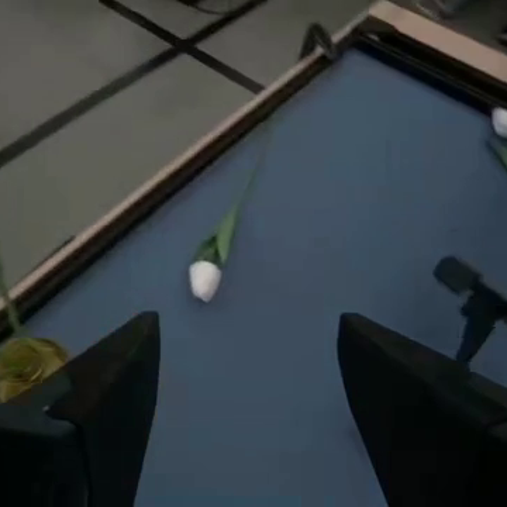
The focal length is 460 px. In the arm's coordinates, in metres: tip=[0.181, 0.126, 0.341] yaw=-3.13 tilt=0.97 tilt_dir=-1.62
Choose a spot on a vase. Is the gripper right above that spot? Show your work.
Vase: at (27, 369)
Spot straight below the gripper: below the image
Offset right in the image ~ -0.129 m
Offset up in the image ~ 0.078 m
Image right, in the arm's axes = (cos(yaw), sin(yaw)) = (cos(-3.13), sin(-3.13)) = (-1.000, -0.012)
Image up, in the arm's axes = (-sin(yaw), cos(yaw)) = (0.012, -1.000)
Move = offset right * image right + offset up * image up = -0.129 * (-1.000, -0.012) + 0.078 * (0.012, -1.000) = (0.130, -0.076) m
Goal = tip + move = (0.181, 0.126) + (0.130, -0.076) = (0.311, 0.050) m
Distance to move = sqrt(0.130**2 + (-0.076)**2) = 0.151 m
Lined up (within 0.02 m)? 0.151 >= 0.02, so no
